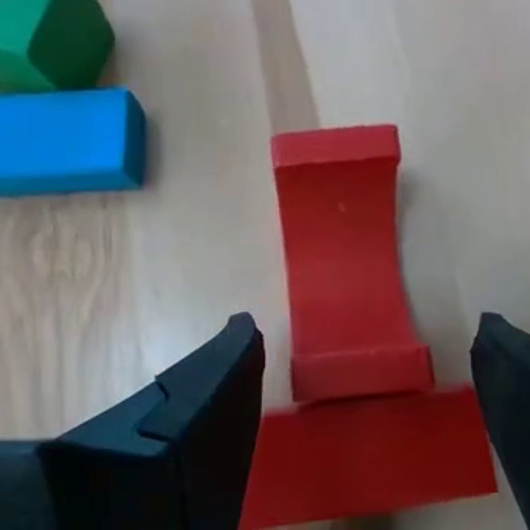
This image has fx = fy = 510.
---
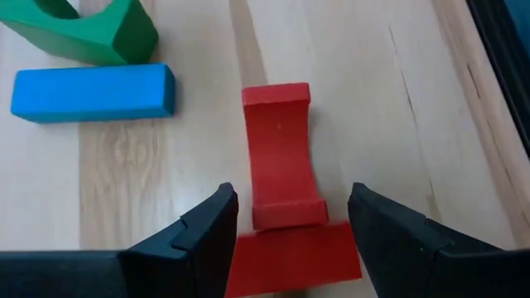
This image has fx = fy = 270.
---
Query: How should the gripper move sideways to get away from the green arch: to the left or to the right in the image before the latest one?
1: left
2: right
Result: 2
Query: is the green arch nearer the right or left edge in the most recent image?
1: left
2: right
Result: 1
